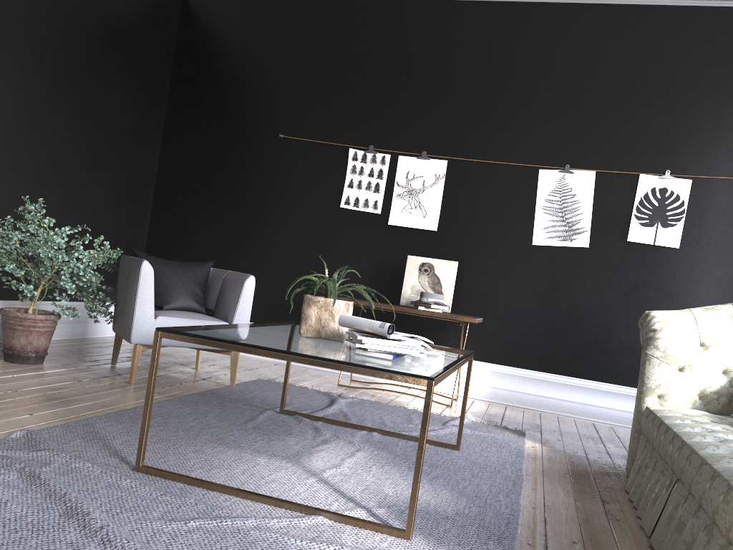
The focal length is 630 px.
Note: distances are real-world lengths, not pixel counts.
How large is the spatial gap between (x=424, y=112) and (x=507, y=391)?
2.60 meters

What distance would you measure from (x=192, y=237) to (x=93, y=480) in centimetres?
433

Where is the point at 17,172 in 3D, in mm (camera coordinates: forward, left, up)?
(4817, 2649, 871)

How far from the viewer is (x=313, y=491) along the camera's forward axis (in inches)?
98.7

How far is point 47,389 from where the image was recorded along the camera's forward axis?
3.58 m

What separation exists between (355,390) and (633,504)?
8.22 feet

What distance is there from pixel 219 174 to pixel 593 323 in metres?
3.79

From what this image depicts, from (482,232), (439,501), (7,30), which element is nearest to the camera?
(439,501)

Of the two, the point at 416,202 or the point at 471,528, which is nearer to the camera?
the point at 471,528

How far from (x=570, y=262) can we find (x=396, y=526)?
3.71 meters

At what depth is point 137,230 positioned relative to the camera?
20.8 ft

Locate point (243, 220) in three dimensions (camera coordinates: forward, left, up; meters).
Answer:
(6.23, 1.20, 0.65)

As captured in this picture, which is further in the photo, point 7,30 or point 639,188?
point 639,188

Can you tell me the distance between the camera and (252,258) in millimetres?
6187

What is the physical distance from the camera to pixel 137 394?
3.80 metres

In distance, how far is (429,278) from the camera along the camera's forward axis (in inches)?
214

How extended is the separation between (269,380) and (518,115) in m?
3.13

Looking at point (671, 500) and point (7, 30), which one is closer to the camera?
point (671, 500)

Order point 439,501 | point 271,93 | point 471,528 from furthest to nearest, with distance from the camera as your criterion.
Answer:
point 271,93 → point 439,501 → point 471,528

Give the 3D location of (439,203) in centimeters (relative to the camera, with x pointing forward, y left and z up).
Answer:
(573, -66, 76)

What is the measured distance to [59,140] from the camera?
517cm

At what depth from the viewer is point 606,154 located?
5377 mm

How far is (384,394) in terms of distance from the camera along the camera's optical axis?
5059 millimetres
